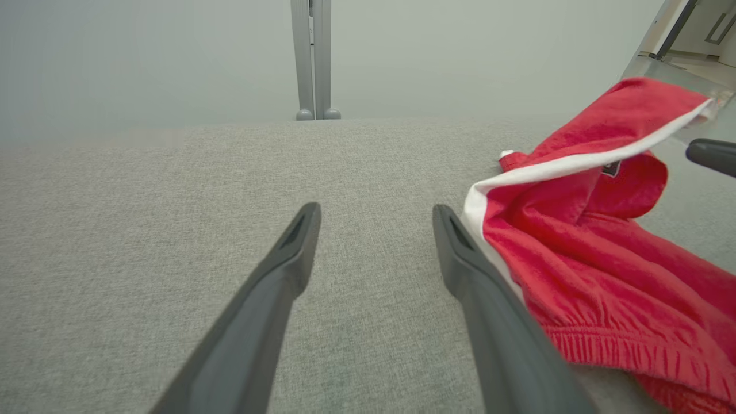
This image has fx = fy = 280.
Prompt: Estimate how far from the lens the garment near (609, 253) is.
Response: Its depth is about 16.9 cm.

Prompt: Tell which is farther away: the point at (501, 61) or the point at (320, 77).
Response: My answer is the point at (501, 61).

Prompt: Quick one: the point at (390, 332) nearer the lens than the point at (567, 139)?
Response: yes

Prompt: Can you tell how far the point at (159, 16) is from the camera?
Response: Roughly 48.7 cm.

